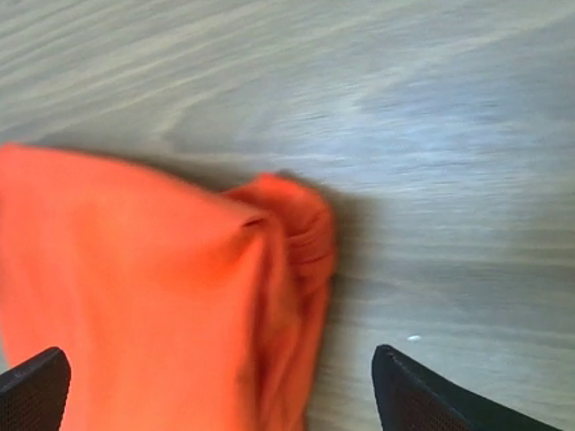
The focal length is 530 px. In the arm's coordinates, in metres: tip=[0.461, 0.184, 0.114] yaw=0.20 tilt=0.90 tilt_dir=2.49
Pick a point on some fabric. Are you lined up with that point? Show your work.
Fabric: pixel (179, 292)
Spot straight below the gripper: (368, 291)
Error right in the image ≈ -0.069 m
Error up in the image ≈ -0.001 m
Image right, in the arm's axes = (cos(yaw), sin(yaw)) = (cos(0.20), sin(0.20)) = (0.980, 0.199)
Image up, in the arm's axes = (-sin(yaw), cos(yaw)) = (-0.199, 0.980)
Move = error right · image right + error up · image up = -0.069 · (0.980, 0.199) + (-0.001) · (-0.199, 0.980) = (-0.067, -0.015) m
Target = tip + move = (0.461, 0.184) + (-0.067, -0.015) = (0.394, 0.169) m
Length of the move = √((-0.067)² + (-0.015)²) = 0.069 m
Lined up (within 0.02 m)? 0.069 ≥ 0.02, so no
